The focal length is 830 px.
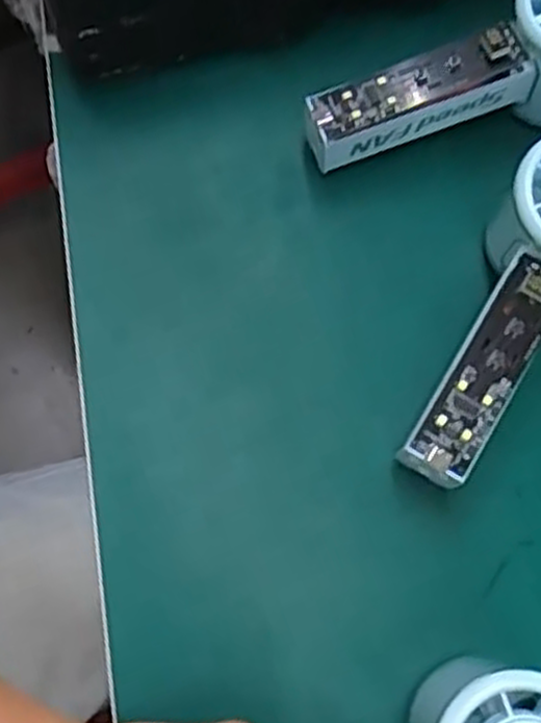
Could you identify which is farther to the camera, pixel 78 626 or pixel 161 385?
pixel 78 626

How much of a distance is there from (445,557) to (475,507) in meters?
0.03

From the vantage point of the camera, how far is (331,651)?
0.33 meters

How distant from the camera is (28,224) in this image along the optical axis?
1139 mm

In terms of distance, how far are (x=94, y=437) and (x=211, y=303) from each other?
3.19 inches

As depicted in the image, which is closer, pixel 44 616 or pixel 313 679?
pixel 313 679

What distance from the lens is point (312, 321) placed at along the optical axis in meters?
0.38

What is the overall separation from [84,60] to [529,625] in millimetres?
318

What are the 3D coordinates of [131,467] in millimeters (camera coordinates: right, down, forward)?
(-60, 46, 353)

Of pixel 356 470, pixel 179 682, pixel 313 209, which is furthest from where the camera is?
pixel 313 209

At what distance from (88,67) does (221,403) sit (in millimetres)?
175

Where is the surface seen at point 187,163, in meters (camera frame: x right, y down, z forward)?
(-0.039, -0.093, 0.390)

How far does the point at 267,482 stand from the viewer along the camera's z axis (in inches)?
14.08

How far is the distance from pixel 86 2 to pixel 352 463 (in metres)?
0.23

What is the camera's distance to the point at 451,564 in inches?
13.62

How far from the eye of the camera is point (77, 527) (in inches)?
16.98

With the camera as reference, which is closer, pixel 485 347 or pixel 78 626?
pixel 485 347

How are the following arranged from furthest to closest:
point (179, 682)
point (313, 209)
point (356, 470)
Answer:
point (313, 209) → point (356, 470) → point (179, 682)

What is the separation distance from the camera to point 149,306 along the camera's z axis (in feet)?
1.22

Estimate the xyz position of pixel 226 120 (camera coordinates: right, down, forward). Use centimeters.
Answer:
(-2.2, -11.6, 40.0)

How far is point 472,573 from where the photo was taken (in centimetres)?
34.5

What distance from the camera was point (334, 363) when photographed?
376 millimetres

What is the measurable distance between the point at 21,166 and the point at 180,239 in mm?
773
